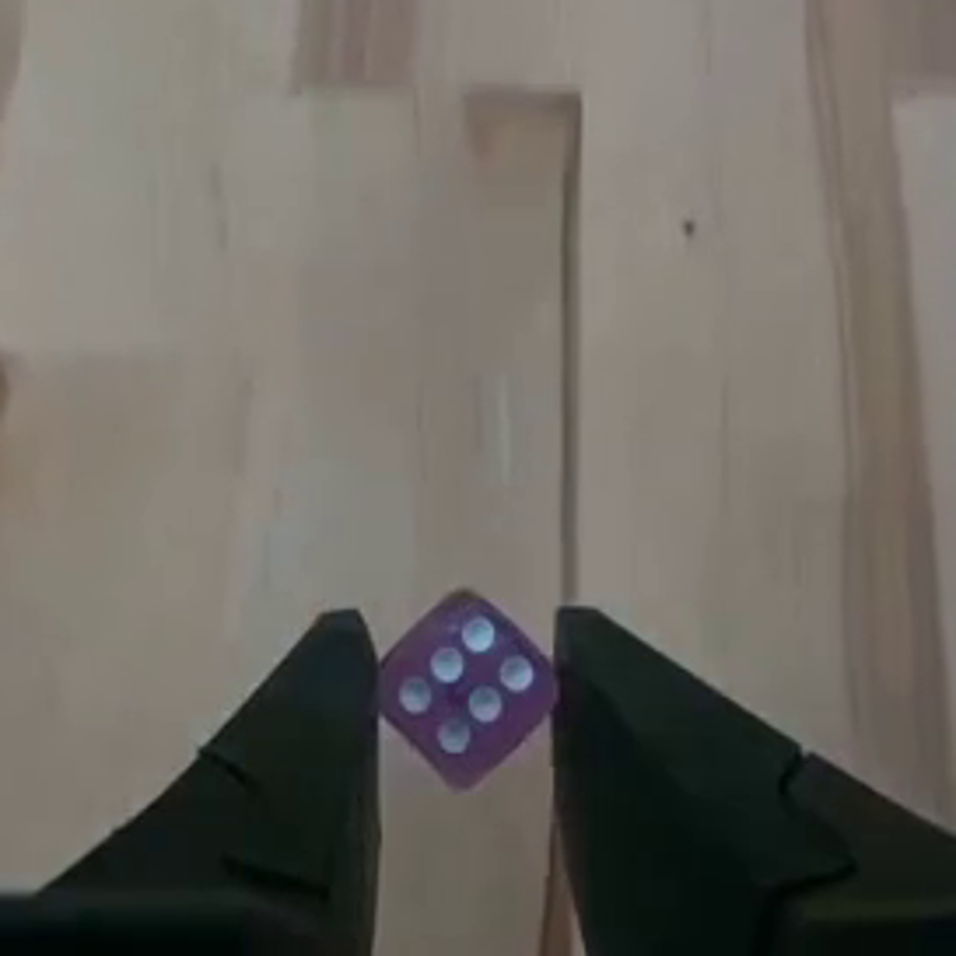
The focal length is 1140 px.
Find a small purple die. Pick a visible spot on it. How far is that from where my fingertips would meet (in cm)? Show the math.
Where the fingertips would meet: at (471, 653), depth ≈ 11.0 cm
Small purple die: at (460, 684), depth ≈ 10.2 cm
Forward = object depth - fingertip depth = 10.2 - 11.0 = -0.8 cm
Right of the fingertips ≈ -0.2 cm
Down from the fingertips ≈ 0.1 cm
Straight-line distance = sqrt(forward^2 + right^2 + down^2) = sqrt((-0.8)^2 + (-0.2)^2 + 0.1^2) = 0.8 cm
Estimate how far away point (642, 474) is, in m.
0.145
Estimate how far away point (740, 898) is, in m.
0.062
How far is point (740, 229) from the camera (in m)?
0.155
